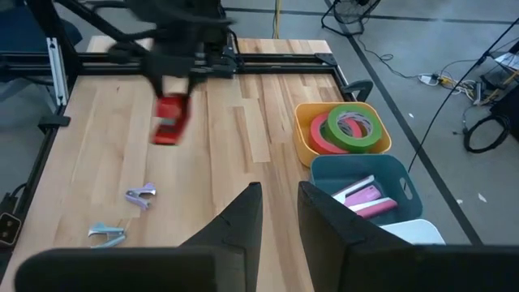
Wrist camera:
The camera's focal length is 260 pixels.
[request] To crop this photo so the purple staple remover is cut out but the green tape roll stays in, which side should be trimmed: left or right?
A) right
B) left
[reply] B
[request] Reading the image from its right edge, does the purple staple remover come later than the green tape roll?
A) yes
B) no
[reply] A
